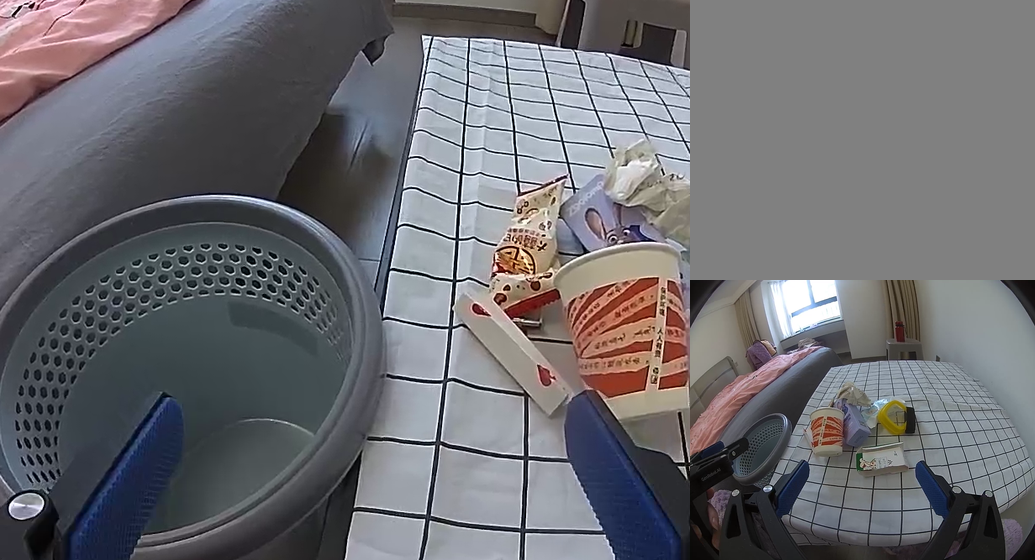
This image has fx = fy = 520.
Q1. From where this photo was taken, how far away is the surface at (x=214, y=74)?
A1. 23.5in.

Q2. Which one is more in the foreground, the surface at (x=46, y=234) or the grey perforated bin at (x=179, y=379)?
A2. The surface at (x=46, y=234).

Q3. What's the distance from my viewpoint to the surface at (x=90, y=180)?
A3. 17.0in.

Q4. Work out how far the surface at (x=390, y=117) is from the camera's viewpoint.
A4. 55.8in.

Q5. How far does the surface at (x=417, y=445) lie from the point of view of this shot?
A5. 9.6in.

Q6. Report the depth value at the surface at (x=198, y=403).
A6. 18.7in.

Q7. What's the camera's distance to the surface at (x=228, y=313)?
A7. 17.1in.

